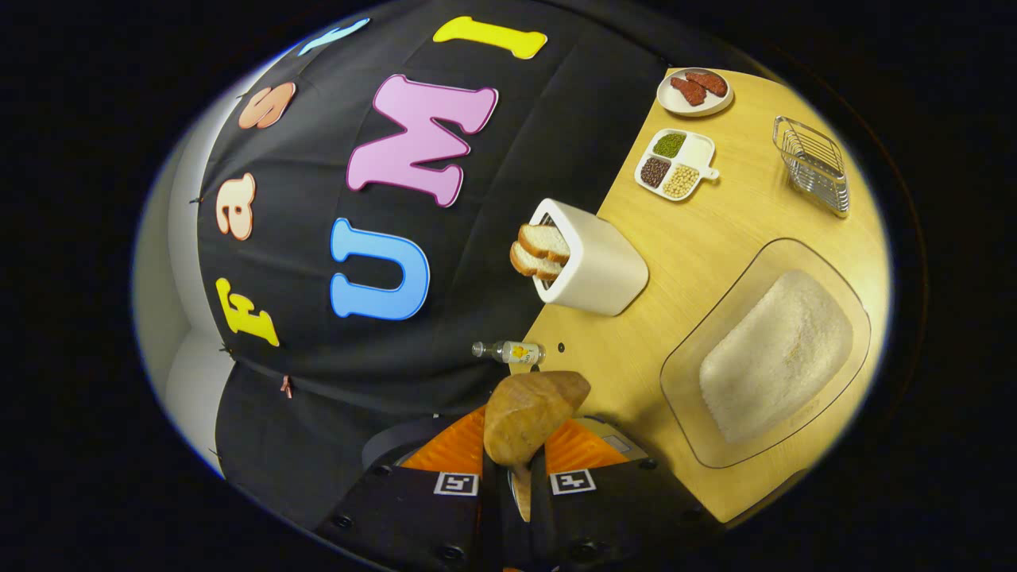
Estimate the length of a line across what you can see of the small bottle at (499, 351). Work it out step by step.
Physical span: about 19.2 cm
Edges: (472, 350), (545, 353)
Span in the image = sqrt((545 - 472)^2 + (353 - 350)^2) = 73 px
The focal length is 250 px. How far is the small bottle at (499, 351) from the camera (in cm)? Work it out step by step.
Depth = focal length * physical span / span in the image = 250 * 19.2 / 73 = 65.8 cm
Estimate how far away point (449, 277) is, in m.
0.697
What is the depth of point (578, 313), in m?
0.576
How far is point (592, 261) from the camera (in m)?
0.341
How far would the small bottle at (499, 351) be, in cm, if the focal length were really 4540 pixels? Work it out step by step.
Depth = focal length * physical span / span in the image = 4540 * 19.2 / 73 = 1194.1 cm
